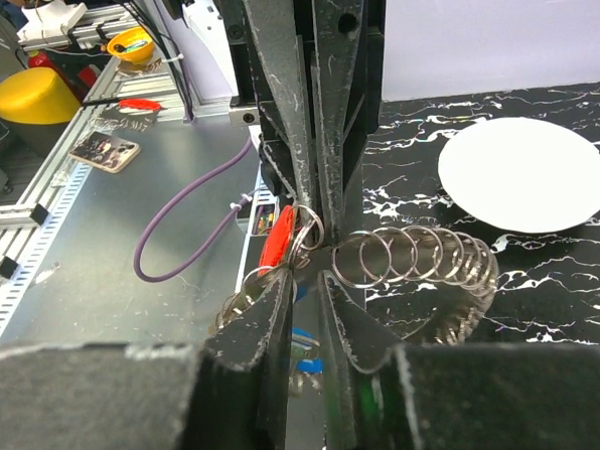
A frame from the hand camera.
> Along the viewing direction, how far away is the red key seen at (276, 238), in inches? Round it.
6
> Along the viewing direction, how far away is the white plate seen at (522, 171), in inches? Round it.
21
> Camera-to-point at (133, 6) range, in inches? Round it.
26
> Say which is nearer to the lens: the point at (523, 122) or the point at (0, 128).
point at (523, 122)
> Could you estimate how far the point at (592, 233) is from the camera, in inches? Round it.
19
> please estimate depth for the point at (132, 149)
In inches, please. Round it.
29
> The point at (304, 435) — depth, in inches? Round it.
16
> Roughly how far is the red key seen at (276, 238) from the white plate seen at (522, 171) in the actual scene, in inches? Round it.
20
